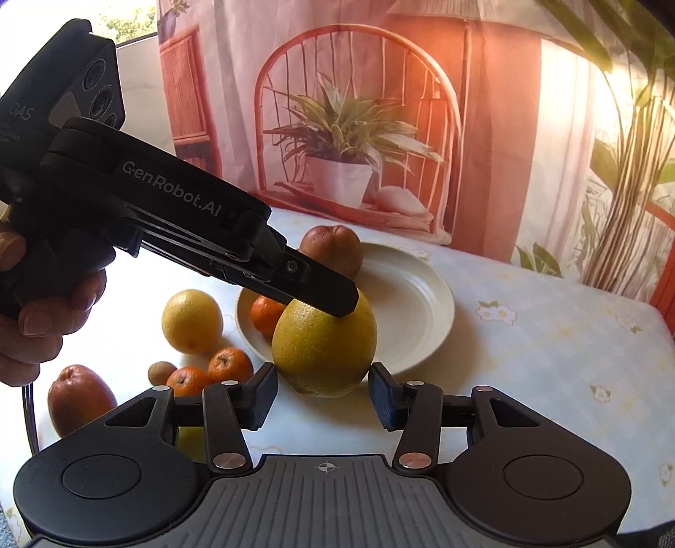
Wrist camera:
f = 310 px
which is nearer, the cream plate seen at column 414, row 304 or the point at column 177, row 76 the cream plate seen at column 414, row 304
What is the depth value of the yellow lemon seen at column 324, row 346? about 12.9cm
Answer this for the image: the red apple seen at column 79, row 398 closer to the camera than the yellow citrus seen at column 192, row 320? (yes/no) yes
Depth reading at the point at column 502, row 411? about 7.5cm
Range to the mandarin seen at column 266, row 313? about 26.0cm
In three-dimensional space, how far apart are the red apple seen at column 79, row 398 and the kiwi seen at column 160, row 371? about 7.2cm
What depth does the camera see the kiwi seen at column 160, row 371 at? about 22.2cm
